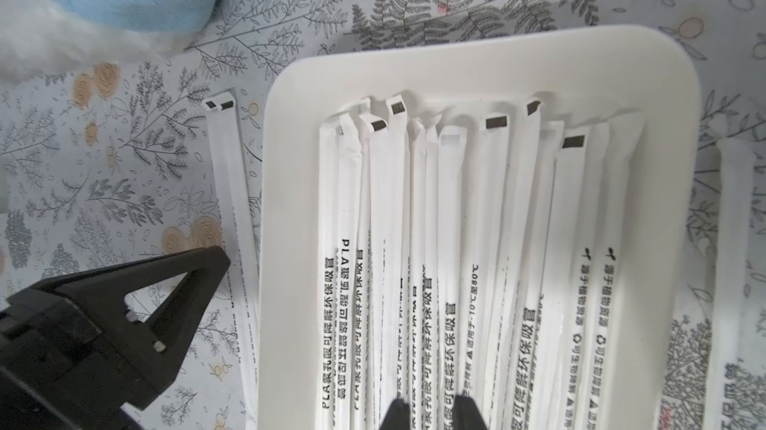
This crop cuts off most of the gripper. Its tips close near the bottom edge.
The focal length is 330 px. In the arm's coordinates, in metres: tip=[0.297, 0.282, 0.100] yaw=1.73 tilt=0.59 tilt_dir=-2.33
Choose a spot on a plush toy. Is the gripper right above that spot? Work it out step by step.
Plush toy: at (72, 2)
Spot straight below the gripper: (489, 335)
Offset right in the picture ~ -0.208 m
Offset up in the picture ~ 0.159 m
Picture right, in the arm's axes = (cos(yaw), sin(yaw)) = (cos(1.73), sin(1.73)) = (-0.159, 0.987)
Picture up, in the arm's axes = (-sin(yaw), cos(yaw)) = (-0.987, -0.159)
Move = offset right * picture right + offset up * picture up = -0.208 * (-0.159, 0.987) + 0.159 * (-0.987, -0.159) = (-0.124, -0.231) m
New position = tip + move = (0.297, 0.282) + (-0.124, -0.231) = (0.173, 0.051) m
Distance to move = sqrt((-0.124)**2 + (-0.231)**2) = 0.262 m
Lined up (within 0.02 m)? 0.262 >= 0.02, so no
